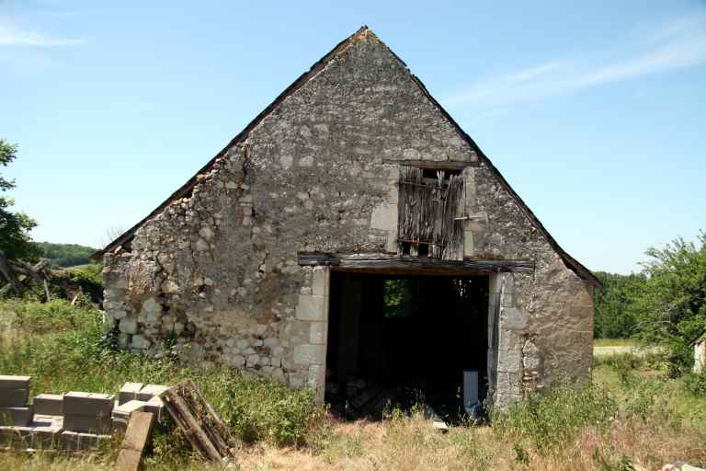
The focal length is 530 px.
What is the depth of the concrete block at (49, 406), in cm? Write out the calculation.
Endpoints: (32, 404), (62, 404)
True size ≈ 32.5 cm
Apparent size = 62 - 32 = 30 px
Distance from the camera = focal length × true size / apparent size = 530 × 32.5 / 30 = 574.2 cm
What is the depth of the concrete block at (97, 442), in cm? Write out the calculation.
Endpoints: (78, 441), (110, 442)
True size ≈ 32.0 cm
Apparent size = √((110 - 78)² + (442 - 441)²) = 32 px
Distance from the camera = focal length × true size / apparent size = 530 × 32.0 / 32 = 530.0 cm
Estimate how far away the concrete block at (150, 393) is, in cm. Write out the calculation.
Endpoints: (136, 399), (166, 385)
True size ≈ 37.6 cm
Apparent size = √((166 - 136)² + (399 - 385)²) = 33 px
Distance from the camera = focal length × true size / apparent size = 530 × 37.6 / 33 = 603.9 cm
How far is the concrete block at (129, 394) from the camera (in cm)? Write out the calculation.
Endpoints: (118, 403), (143, 383)
True size ≈ 36.3 cm
Apparent size = √((143 - 118)² + (403 - 383)²) = 32 px
Distance from the camera = focal length × true size / apparent size = 530 × 36.3 / 32 = 601.2 cm
